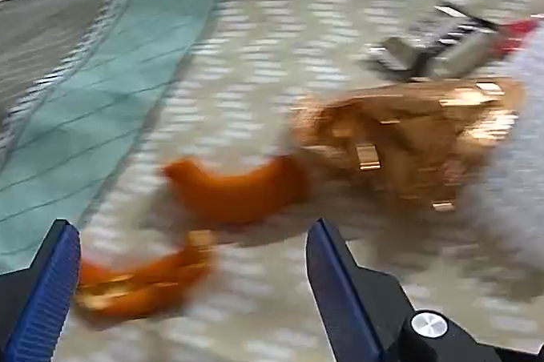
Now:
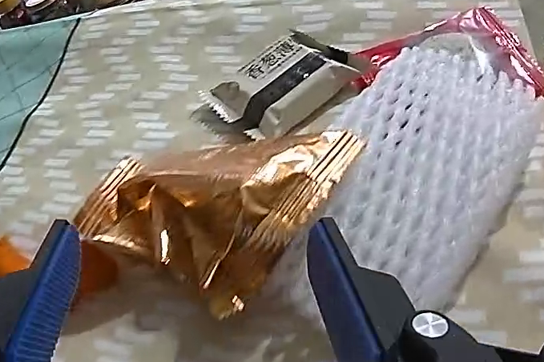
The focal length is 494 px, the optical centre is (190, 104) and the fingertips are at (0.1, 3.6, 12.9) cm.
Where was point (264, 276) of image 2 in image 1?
[460, 185]
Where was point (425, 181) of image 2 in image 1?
out of view
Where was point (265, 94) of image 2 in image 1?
[429, 49]
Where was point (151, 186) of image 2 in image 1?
[351, 109]
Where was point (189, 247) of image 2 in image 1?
[391, 162]
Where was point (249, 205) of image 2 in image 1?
[451, 122]
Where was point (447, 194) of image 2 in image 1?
out of view
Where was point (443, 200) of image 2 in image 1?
out of view
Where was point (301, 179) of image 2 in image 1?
[492, 106]
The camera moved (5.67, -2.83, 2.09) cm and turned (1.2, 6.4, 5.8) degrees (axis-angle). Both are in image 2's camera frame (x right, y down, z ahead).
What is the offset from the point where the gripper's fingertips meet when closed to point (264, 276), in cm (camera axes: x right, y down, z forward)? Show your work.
In image 1: (460, 185)
Lens distortion: too large to triangulate
Estimated depth ≈ 13.9 cm
Right of the camera ≈ 2.2 cm
Down from the camera ≈ 5.1 cm
Offset = (right, down, depth) - fingertips = (2.2, 5.1, 13.9) - (0.1, 3.6, 12.9) = (2.1, 1.5, 1.0) cm
Between the fingers? maybe
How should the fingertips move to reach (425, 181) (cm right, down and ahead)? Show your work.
In image 1: out of view, so can't triangulate
Estimated depth ≈ 14.1 cm
Right of the camera ≈ 7.3 cm
Down from the camera ≈ 2.4 cm
Offset = (right, down, depth) - fingertips = (7.3, 2.4, 14.1) - (0.1, 3.6, 12.9) = (7.2, -1.2, 1.2) cm
Between the fingers? no
